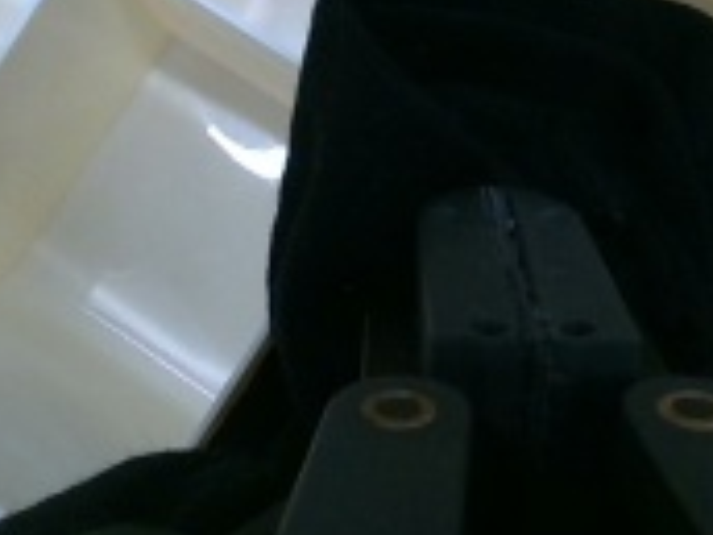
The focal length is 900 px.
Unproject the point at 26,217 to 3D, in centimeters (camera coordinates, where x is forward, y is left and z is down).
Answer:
(17.0, 6.1, -0.9)

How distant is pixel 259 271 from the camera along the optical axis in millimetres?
176

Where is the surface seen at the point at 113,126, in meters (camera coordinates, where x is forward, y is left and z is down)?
(0.179, 0.048, -0.028)

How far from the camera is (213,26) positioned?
0.473 ft

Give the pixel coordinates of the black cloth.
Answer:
[532, 126]

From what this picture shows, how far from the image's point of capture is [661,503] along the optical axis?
0.214 ft

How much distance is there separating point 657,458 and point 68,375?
122 millimetres

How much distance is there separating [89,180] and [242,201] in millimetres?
31

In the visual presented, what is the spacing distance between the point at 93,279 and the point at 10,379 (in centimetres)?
3.9

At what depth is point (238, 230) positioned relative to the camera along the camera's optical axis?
0.177m

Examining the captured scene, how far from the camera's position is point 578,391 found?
78mm

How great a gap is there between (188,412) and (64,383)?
25 mm

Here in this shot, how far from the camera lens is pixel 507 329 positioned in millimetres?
79

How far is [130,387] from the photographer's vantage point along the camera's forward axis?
172mm

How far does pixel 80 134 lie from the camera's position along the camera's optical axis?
6.69 inches
